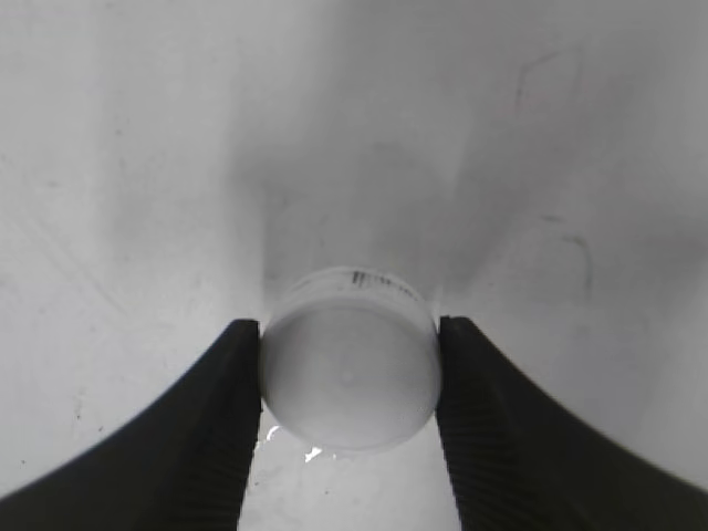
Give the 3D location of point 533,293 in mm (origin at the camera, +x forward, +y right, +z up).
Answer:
(134, 44, -12)

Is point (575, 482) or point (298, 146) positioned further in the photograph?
point (298, 146)

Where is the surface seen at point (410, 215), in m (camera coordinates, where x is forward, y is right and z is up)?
(0.129, 0.013, 0.007)

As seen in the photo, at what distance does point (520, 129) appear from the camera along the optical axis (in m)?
0.121

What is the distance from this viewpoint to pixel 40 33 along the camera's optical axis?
4.76 inches

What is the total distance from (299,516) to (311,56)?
129mm

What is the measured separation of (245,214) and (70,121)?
0.045 meters

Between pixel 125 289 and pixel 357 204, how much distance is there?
0.064 metres

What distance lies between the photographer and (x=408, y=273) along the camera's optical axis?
134 mm

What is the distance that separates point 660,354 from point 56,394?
0.528ft

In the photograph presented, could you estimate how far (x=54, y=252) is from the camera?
13.8cm

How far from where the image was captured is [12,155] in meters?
0.130

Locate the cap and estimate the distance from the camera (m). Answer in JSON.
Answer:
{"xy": [349, 377], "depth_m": 0.110}

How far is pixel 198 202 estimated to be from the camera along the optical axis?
0.131 m

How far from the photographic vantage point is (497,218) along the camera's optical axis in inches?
5.05

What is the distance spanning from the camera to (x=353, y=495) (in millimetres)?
158

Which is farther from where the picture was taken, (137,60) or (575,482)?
(137,60)

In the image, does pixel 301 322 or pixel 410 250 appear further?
pixel 410 250
